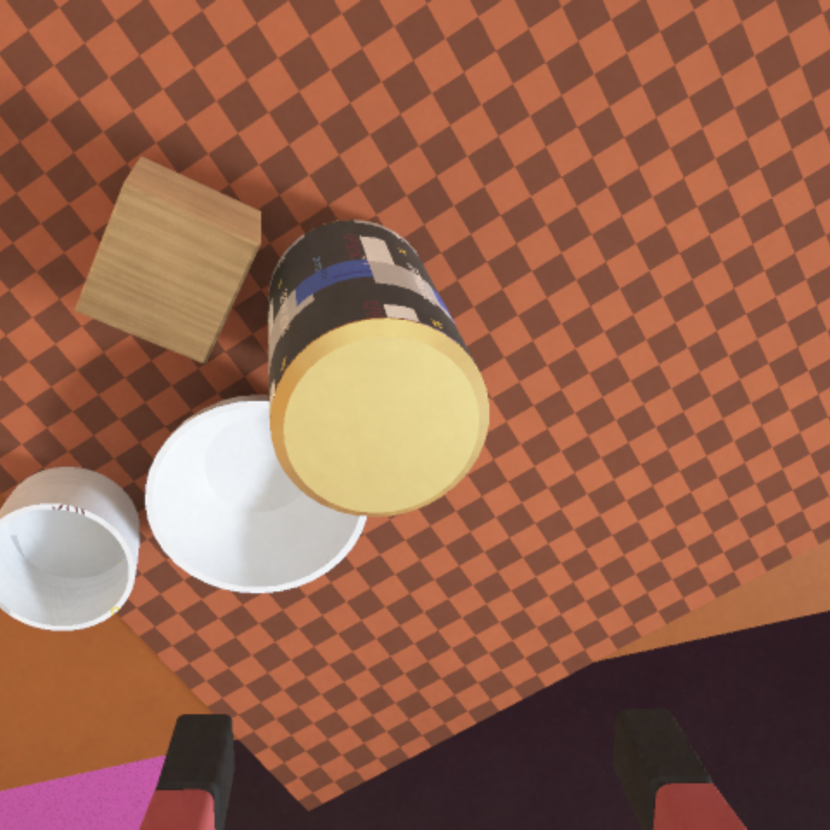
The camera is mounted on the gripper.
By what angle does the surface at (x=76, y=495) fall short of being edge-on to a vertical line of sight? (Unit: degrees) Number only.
2
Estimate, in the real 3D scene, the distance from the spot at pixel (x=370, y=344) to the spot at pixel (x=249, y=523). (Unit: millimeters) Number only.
178
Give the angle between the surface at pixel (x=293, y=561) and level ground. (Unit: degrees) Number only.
69
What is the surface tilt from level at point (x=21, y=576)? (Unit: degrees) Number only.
86
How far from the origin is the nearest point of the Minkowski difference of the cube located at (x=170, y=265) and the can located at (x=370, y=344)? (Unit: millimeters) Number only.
14
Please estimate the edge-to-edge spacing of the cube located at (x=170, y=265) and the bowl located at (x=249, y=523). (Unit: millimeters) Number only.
24
